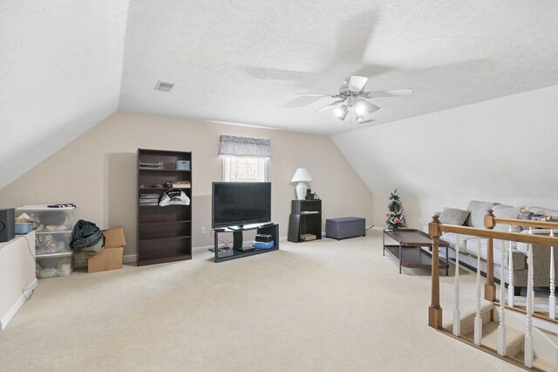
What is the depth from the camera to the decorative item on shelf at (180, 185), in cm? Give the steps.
Opposite edges: (171, 185), (191, 184)
Real size across the line of sight ≈ 33.4 cm
Apparent size = √((191 − 171)² + (185 − 184)²) = 20 px
Focal length ≈ 290 px
Distance = focal length × real size / apparent size = 290 × 33.4 / 20 = 484.3 cm
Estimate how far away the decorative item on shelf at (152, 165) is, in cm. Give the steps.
Opposite edges: (139, 165), (163, 165)
Real size across the line of sight ≈ 38.6 cm
Apparent size = 163 − 139 = 24 px
Distance = focal length × real size / apparent size = 290 × 38.6 / 24 = 466.4 cm
